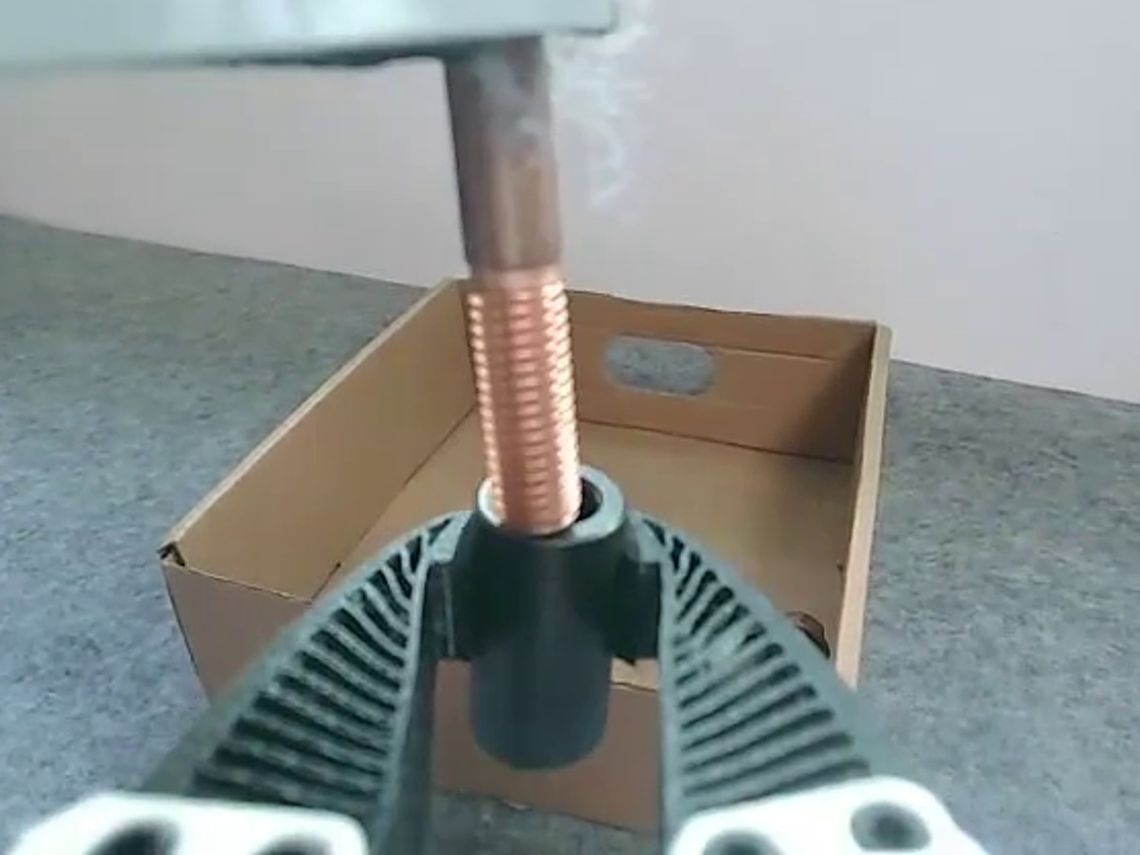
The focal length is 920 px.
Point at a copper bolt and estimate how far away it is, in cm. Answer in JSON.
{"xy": [519, 331], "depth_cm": 10.1}
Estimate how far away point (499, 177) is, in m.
0.093
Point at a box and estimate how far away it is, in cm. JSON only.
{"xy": [759, 464], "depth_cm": 39.0}
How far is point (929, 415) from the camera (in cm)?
42.6
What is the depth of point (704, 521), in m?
0.359
